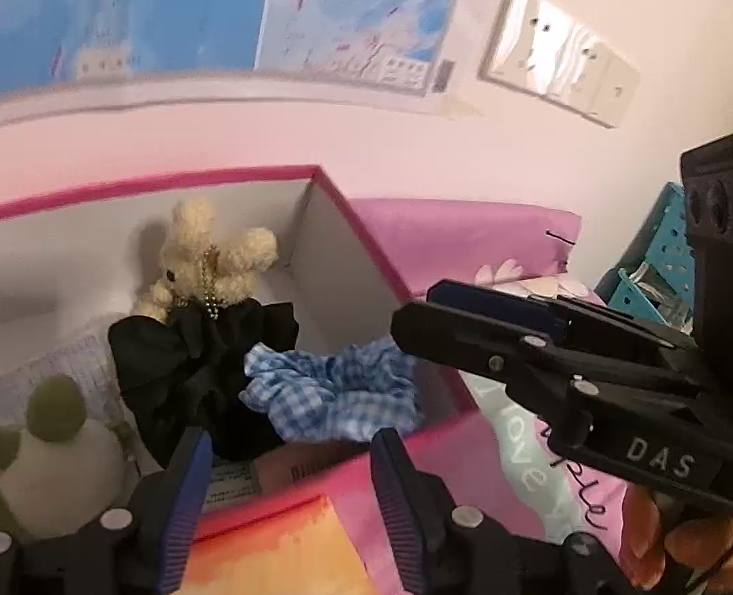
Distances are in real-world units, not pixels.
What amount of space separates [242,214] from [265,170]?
1.32 inches

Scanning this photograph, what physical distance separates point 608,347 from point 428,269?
0.824 ft

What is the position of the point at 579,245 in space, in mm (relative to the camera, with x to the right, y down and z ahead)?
(344, -87, 604)

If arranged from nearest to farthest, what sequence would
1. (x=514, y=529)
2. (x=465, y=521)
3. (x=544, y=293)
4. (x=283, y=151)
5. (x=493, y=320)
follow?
(x=465, y=521)
(x=493, y=320)
(x=514, y=529)
(x=283, y=151)
(x=544, y=293)

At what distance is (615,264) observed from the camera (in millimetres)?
751

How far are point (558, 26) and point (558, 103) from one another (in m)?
0.087

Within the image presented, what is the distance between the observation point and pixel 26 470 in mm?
116

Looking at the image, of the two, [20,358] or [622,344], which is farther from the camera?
[20,358]

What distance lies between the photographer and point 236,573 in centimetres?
12.8

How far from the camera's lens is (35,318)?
206 mm

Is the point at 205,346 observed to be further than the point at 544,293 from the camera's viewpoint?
No

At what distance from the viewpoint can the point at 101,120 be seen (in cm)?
19.0

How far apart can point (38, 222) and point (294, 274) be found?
0.599ft

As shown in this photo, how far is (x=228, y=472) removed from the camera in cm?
19.1

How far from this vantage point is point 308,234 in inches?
10.86

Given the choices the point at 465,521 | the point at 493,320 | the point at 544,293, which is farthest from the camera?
the point at 544,293

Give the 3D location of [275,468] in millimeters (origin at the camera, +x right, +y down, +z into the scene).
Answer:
(-39, 75, 170)

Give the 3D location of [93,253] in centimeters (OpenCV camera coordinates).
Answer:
(-15.7, -2.9, 20.5)

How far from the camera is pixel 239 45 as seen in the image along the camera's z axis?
20.2 centimetres

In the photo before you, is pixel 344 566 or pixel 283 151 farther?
pixel 283 151

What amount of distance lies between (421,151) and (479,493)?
26.1 centimetres

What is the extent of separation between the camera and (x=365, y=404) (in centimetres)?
15.2

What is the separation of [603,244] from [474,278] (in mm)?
378
